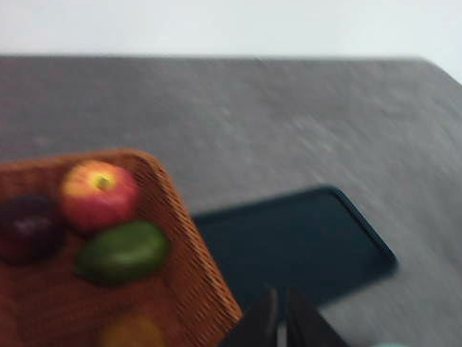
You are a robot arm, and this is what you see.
**Question:** Which would be the incorrect pick if the instruction was 'take the one on the right in this view', the dark purple fruit at <27, 229> or the green fruit at <126, 252>?
**Answer:** The dark purple fruit

**Question:** If you listed the objects in the order a Hebrew reader scans a line, which comes last, the green fruit at <126, 252> or the dark purple fruit at <27, 229>?
**Answer:** The dark purple fruit

